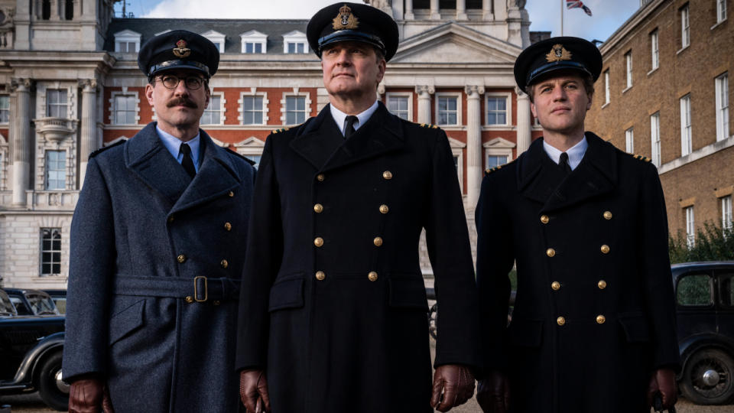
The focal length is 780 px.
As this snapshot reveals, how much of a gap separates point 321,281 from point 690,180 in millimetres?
24328

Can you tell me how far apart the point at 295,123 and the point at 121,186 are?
128ft

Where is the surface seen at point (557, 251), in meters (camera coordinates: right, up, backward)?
(0.96, -0.22, -3.93)

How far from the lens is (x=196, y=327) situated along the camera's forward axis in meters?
3.89

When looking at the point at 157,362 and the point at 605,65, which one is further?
the point at 605,65

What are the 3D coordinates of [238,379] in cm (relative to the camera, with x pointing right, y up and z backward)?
(-65, -88, -397)

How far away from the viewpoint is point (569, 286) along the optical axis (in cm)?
387

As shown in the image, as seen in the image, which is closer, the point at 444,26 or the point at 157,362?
the point at 157,362

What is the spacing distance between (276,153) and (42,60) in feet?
142

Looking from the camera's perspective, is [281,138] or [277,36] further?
[277,36]

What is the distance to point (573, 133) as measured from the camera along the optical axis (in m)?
4.15

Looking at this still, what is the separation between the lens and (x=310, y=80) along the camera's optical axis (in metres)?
44.2

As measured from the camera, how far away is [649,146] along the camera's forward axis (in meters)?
28.8

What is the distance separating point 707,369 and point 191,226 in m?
8.60

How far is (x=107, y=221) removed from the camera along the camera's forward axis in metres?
4.03

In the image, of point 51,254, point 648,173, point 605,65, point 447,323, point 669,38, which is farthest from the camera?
point 51,254

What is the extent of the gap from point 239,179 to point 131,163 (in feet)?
1.95

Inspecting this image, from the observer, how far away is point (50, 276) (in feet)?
137

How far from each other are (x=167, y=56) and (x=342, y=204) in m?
1.47

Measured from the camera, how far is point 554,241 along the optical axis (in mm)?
3947

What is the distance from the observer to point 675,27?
86.3 feet

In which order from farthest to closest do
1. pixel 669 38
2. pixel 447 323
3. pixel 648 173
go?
pixel 669 38 > pixel 648 173 > pixel 447 323

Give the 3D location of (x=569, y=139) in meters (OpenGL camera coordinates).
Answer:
(1.08, 0.36, -4.17)
